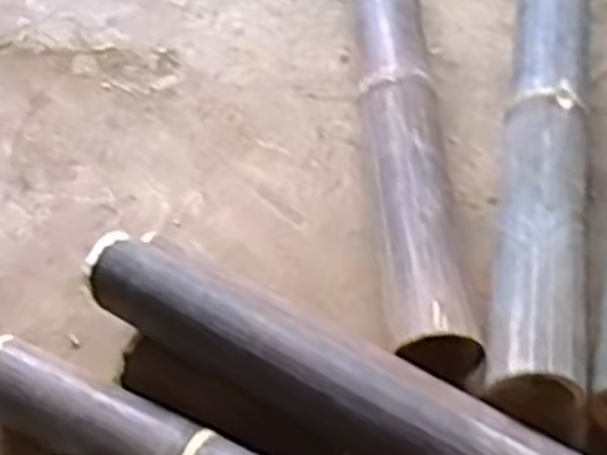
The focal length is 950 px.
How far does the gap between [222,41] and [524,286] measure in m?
0.460

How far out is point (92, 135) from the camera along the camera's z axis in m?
0.927

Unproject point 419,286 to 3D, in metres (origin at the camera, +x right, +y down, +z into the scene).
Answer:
(0.089, 0.046, 0.744)

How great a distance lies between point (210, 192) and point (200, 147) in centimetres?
6.1

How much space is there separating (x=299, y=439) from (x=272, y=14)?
1.838 ft

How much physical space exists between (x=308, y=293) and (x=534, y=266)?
190mm

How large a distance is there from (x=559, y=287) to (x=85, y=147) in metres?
0.459

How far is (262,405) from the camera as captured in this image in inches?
26.09

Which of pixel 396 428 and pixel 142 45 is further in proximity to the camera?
pixel 142 45

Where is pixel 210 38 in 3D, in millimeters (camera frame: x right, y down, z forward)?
(-102, -204, 1037)

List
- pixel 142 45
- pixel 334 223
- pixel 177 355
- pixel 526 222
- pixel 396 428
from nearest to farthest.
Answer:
pixel 396 428
pixel 177 355
pixel 526 222
pixel 334 223
pixel 142 45

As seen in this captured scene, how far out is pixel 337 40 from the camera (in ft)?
3.412

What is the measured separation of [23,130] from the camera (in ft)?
3.042

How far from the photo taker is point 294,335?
2.156 ft

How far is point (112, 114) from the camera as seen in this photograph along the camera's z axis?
3.113ft

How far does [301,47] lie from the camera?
40.61 inches

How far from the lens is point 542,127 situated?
2.803 feet

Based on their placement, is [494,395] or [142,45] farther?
[142,45]

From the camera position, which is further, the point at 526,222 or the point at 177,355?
the point at 526,222

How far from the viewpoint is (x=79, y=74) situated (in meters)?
0.980

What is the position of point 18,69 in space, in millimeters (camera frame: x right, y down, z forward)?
(-299, -165, 987)

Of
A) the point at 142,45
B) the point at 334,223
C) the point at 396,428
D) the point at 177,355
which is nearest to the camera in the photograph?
the point at 396,428

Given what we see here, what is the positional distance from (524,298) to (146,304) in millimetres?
284
